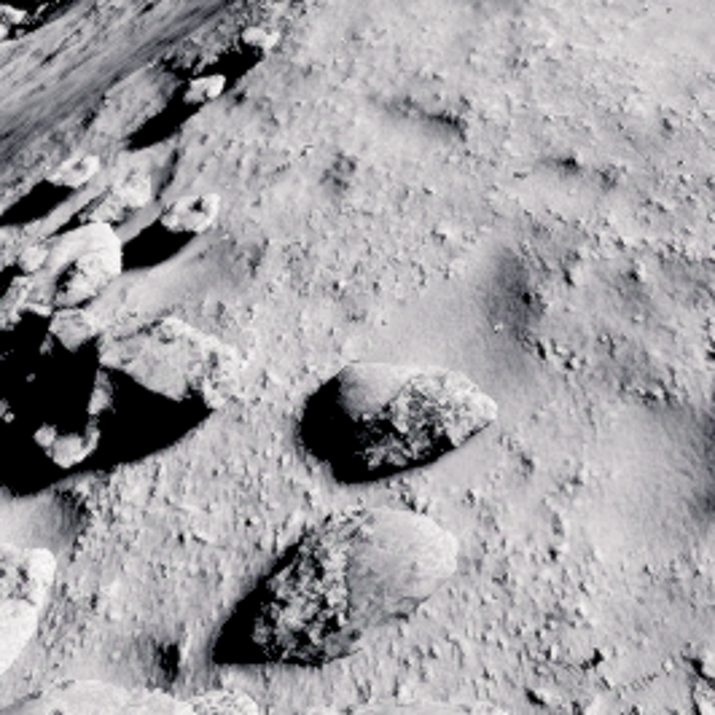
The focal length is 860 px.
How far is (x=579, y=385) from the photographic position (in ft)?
16.5

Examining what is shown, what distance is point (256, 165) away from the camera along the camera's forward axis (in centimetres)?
805

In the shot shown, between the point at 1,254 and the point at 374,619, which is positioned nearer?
the point at 374,619

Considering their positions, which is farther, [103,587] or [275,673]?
[103,587]

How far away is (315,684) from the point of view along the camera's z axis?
4.59 metres

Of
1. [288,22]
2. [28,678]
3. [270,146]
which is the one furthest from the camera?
[288,22]

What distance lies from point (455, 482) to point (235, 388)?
1.69 metres

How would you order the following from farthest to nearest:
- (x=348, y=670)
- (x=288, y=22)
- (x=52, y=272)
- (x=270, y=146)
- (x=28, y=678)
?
1. (x=288, y=22)
2. (x=270, y=146)
3. (x=52, y=272)
4. (x=28, y=678)
5. (x=348, y=670)

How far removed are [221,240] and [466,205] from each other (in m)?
2.09

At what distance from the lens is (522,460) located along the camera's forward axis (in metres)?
4.88

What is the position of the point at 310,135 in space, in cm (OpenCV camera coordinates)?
(-44, -214, 805)

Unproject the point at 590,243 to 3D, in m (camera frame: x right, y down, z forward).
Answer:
(1.60, -0.80, 5.71)

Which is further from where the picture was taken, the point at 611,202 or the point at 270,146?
the point at 270,146

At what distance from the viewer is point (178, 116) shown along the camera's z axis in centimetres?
937

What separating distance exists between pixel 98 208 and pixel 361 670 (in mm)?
5018

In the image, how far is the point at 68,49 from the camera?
2383cm

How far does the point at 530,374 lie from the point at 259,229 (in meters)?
3.05

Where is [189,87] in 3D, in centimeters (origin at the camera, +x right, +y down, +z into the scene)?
(-178, -292, 909)

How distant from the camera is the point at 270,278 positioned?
6810 mm

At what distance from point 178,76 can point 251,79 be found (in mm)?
1233

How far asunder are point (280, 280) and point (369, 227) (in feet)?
2.61

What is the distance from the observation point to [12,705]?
4.94m

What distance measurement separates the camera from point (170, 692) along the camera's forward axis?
4.88 m
